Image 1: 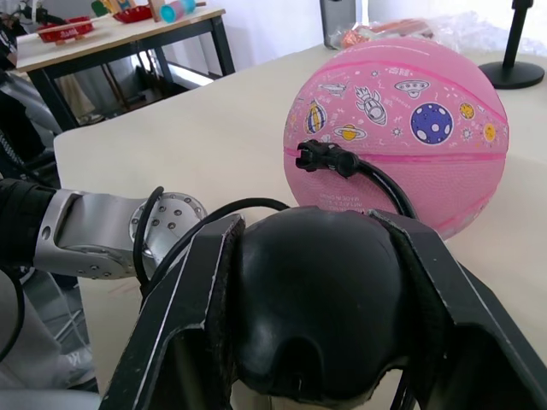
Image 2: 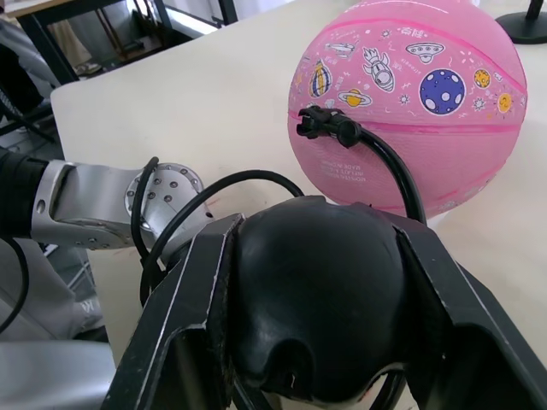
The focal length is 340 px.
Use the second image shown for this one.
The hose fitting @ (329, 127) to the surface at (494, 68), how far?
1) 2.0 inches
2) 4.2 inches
2)
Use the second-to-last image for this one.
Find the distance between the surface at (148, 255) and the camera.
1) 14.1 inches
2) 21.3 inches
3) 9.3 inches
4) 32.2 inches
3)
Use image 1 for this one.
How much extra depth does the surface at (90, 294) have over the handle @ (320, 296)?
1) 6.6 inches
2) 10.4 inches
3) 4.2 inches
2)
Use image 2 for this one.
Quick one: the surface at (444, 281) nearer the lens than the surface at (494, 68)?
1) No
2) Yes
2)
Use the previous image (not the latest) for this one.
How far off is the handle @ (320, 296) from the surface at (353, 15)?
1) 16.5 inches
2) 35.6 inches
2)
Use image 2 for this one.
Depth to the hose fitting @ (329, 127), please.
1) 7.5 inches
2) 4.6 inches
1)
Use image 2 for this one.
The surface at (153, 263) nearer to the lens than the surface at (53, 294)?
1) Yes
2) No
1)
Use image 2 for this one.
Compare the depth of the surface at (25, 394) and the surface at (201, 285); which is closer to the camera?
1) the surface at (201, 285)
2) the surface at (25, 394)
1)
